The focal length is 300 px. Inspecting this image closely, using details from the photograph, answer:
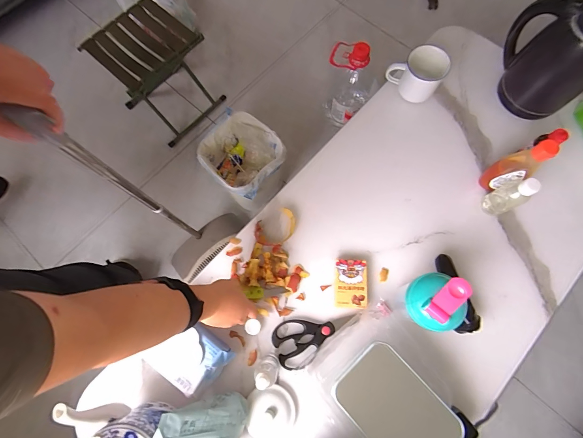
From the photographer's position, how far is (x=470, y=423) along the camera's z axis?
21.22 inches

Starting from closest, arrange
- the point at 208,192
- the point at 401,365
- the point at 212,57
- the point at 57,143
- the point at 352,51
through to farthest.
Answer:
the point at 57,143, the point at 401,365, the point at 352,51, the point at 208,192, the point at 212,57

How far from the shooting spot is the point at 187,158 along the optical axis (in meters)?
1.168

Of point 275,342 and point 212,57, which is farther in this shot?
point 212,57

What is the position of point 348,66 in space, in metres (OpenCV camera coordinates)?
(0.167, -0.449, 0.895)

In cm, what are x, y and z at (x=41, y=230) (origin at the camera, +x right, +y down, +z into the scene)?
(-92.3, 4.3, 112.2)

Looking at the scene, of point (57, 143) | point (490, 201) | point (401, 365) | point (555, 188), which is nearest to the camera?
point (57, 143)

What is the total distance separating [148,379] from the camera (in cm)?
59.2

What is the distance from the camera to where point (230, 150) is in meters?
0.964

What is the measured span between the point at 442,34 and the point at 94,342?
1.012 meters

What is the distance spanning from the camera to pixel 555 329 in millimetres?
994

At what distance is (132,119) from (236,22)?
593 mm

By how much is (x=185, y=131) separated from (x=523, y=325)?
1195 millimetres

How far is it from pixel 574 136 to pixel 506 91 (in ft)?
0.644

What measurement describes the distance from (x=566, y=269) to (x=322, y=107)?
35.36 inches

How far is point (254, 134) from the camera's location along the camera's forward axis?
36.77 inches

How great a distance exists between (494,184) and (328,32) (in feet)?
3.165

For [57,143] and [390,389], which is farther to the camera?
[390,389]

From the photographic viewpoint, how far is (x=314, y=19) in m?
1.256

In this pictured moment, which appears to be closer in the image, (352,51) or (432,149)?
(432,149)

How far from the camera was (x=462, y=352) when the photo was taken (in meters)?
0.592

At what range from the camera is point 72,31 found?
4.772 feet

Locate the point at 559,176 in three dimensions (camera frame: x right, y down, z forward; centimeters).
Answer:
(66.2, -10.5, 75.1)
